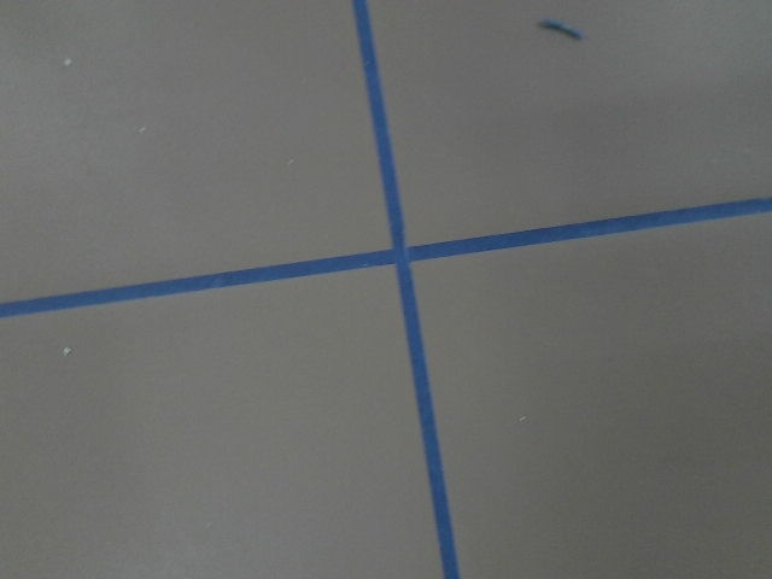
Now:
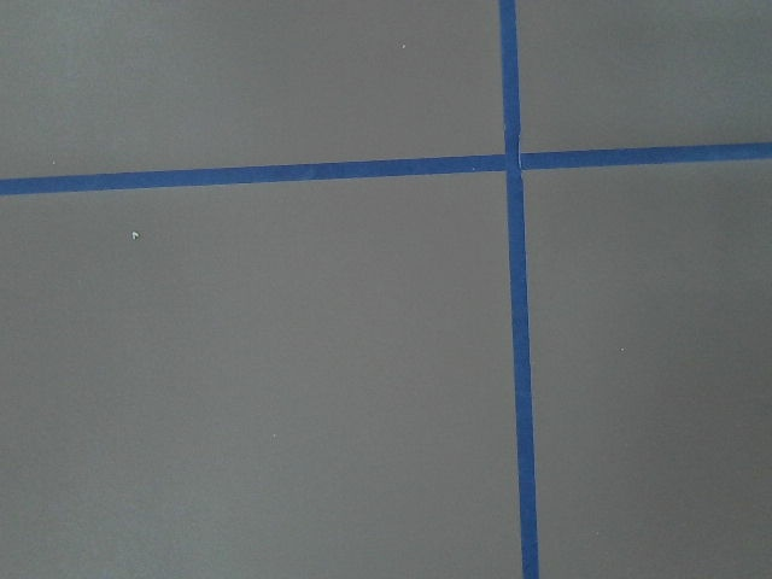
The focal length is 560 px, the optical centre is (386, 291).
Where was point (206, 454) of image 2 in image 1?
[144, 550]
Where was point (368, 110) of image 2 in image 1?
[266, 220]
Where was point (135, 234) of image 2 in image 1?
[65, 350]
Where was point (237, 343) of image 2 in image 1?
[164, 443]
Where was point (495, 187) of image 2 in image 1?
[387, 279]
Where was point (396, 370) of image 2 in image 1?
[312, 457]
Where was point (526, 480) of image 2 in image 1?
[442, 551]
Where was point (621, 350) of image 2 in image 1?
[518, 419]
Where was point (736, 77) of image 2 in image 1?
[595, 159]
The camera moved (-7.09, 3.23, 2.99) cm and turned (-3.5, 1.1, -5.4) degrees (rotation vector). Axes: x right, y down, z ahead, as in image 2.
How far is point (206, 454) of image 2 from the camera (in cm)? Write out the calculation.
Match in image 1: (144, 550)
Lens distortion: small
Without the rotation = (144, 550) rotated by (3.5, -1.1, 5.4) degrees = (116, 488)
Disparity in x = 116 − 206 = -90 px
Pixels from centre = 116 − 386 = -270 px
Depth = (focal length × move right − pixels from centre × move ahead) ÷ disparity = (560 × (-7.09) − (-270) × 2.99) ÷ (-90) = (-3970.4 − (-807.3)) ÷ (-90) = -3163.1 ÷ (-90) = 35.1 cm
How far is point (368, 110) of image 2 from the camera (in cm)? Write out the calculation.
Match in image 1: (266, 220)
Lens distortion: small
Without the rotation = (266, 220) rotated by (3.5, -1.1, 5.4) degrees = (262, 173)
Disparity in x = 262 − 368 = -106 px
Pixels from centre = 262 − 386 = -124 px
Depth = (focal length × move right − pixels from centre × move ahead) ÷ disparity = (560 × (-7.09) − (-124) × 2.99) ÷ (-106) = (-3970.4 − (-370.76)) ÷ (-106) = -3599.64 ÷ (-106) = 34.0 cm
